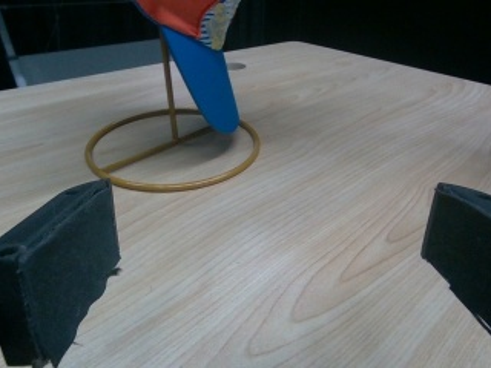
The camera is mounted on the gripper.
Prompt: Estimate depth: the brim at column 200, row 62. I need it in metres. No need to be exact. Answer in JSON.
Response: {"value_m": 0.25}

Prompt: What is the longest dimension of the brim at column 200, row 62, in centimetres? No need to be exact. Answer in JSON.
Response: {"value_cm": 8}

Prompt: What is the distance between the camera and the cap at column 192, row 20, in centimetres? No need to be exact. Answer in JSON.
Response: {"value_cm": 24}

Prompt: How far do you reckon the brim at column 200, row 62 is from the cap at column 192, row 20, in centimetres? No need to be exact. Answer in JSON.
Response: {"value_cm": 3}

